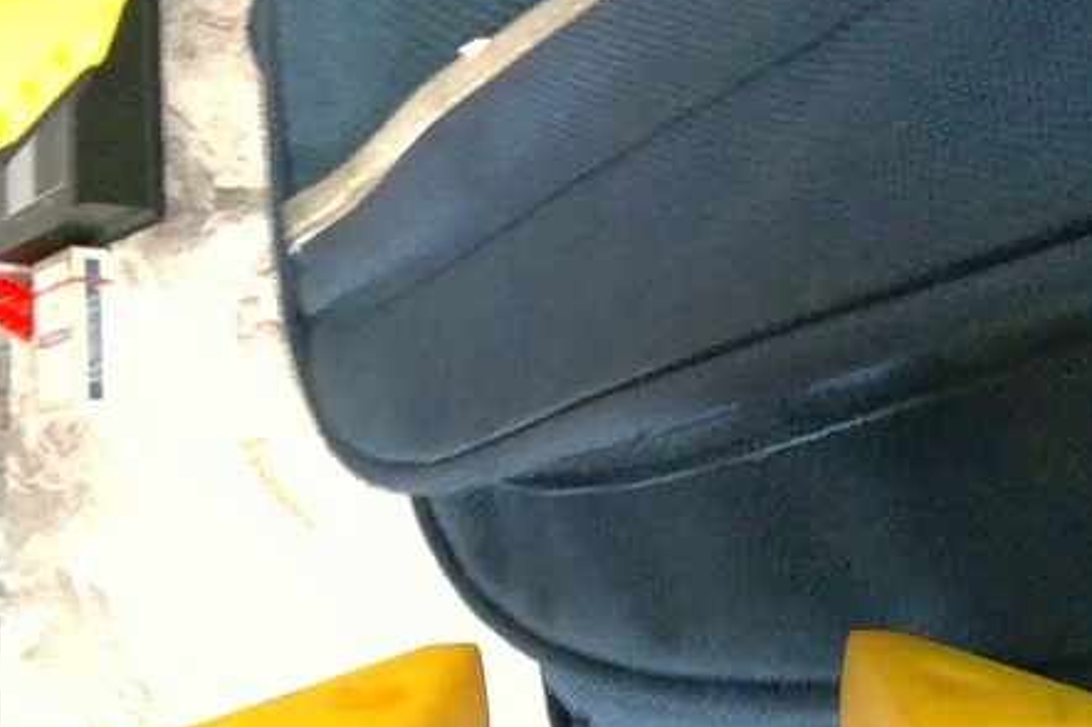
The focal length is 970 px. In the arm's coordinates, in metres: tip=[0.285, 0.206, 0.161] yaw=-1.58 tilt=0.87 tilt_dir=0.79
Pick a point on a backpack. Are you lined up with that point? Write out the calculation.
Backpack: pixel (858, 164)
Going straight down, the gripper lands at: (823, 634)
Offset right in the image ≈ 0.014 m
Offset up in the image ≈ 0.053 m
Image right, in the arm's axes = (cos(yaw), sin(yaw)) = (cos(-1.58), sin(-1.58)) = (-0.009, -1.000)
Image up, in the arm's axes = (-sin(yaw), cos(yaw)) = (1.000, -0.009)
Move = offset right × image right + offset up × image up = 0.014 × (-0.009, -1.000) + 0.053 × (1.000, -0.009) = (0.053, -0.014) m
Target = tip + move = (0.285, 0.206) + (0.053, -0.014) = (0.338, 0.192) m
Distance to move = √(0.053² + (-0.014)²) = 0.055 m
Lined up (within 0.02 m)? 0.055 ≥ 0.02, so no
